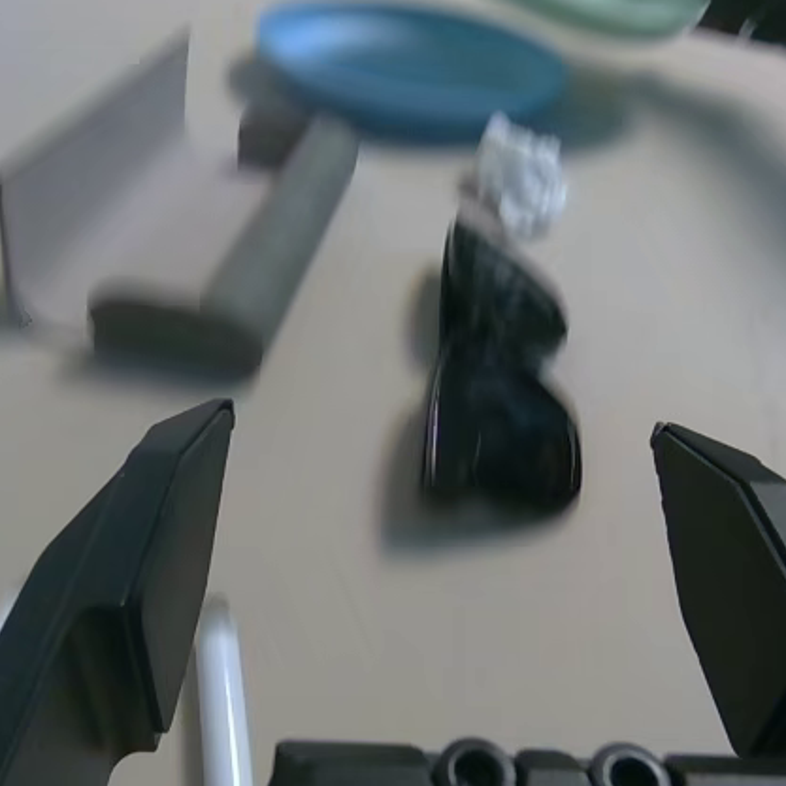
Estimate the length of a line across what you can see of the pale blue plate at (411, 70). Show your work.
Physical size: about 17.6 cm
Endpoints: (259, 45), (559, 95)
Size in the image = sqrt((559 - 259)^2 + (95 - 45)^2) = 304 px
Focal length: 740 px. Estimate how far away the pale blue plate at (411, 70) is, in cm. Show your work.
Depth = focal length * physical size / size in the image = 740 * 17.6 / 304 = 42.8 cm
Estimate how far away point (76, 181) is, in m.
0.264
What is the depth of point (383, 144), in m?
0.402
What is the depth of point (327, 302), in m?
0.288
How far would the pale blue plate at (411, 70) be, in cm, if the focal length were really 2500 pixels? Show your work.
Depth = focal length * physical size / size in the image = 2500 * 17.6 / 304 = 144.7 cm
